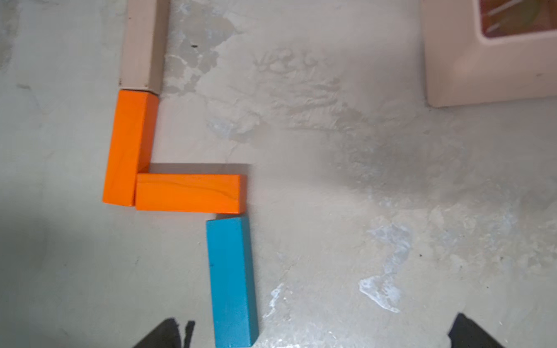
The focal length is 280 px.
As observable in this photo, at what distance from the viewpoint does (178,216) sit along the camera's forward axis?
0.821 ft

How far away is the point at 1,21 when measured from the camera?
0.33 metres

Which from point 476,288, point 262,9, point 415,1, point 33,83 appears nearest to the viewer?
point 476,288

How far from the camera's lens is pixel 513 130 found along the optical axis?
178 millimetres

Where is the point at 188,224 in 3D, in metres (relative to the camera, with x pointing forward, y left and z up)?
(0.247, 0.074, -0.040)

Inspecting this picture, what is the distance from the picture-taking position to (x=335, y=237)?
20.9cm

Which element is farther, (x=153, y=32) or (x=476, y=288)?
(x=153, y=32)

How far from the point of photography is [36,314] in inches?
11.16

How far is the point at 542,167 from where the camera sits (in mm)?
171

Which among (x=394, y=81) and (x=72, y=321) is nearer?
(x=394, y=81)

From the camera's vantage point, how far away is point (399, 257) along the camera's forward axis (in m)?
0.19

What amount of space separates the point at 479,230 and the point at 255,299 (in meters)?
0.17

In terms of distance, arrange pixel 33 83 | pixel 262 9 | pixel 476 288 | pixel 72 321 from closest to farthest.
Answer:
1. pixel 476 288
2. pixel 262 9
3. pixel 72 321
4. pixel 33 83

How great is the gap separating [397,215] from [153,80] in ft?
0.74

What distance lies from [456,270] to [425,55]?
148mm

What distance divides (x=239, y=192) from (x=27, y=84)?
0.25 metres

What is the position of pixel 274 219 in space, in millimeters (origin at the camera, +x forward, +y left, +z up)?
(225, 2, -35)

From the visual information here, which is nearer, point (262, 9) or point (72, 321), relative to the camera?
point (262, 9)

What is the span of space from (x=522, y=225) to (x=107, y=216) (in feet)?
1.10

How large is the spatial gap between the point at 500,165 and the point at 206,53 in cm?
24.8

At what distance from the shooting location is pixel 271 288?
22.1 centimetres

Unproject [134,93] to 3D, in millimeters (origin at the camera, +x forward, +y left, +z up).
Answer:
(254, 118, 62)

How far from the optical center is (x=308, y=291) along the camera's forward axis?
8.32 inches
